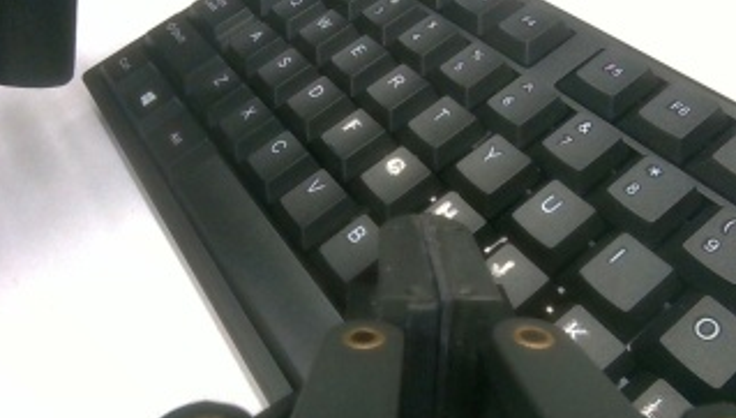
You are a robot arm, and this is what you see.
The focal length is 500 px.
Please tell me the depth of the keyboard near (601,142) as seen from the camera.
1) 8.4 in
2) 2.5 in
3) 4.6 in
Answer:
3) 4.6 in
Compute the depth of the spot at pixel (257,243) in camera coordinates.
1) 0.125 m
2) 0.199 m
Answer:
1) 0.125 m
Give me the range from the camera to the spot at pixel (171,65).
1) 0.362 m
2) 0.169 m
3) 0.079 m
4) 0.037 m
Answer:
2) 0.169 m
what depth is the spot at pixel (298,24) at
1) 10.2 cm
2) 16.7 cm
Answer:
2) 16.7 cm
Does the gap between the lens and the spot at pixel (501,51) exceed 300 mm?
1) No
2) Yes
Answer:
1) No
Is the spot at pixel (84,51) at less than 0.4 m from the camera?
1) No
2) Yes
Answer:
2) Yes
